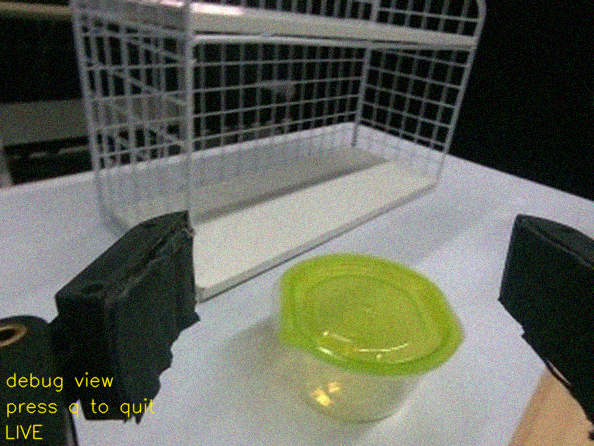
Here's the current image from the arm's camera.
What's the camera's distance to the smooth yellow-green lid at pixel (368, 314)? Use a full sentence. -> The range from the camera to the smooth yellow-green lid at pixel (368, 314) is 232 mm.
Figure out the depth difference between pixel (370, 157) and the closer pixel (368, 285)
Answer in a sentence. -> The distance from the camera to pixel (370, 157) minus the distance to pixel (368, 285) comes out to 357 mm.
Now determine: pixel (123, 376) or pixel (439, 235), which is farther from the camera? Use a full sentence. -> Between pixel (439, 235) and pixel (123, 376), the one that lies farther from the camera is pixel (439, 235).
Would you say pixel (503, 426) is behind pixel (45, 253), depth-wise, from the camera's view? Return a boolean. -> false
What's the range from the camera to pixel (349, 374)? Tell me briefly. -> In camera coordinates, pixel (349, 374) has a depth of 213 mm.
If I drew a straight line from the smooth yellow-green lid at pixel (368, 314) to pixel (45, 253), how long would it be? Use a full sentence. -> The direct distance between the smooth yellow-green lid at pixel (368, 314) and pixel (45, 253) works out to 281 mm.
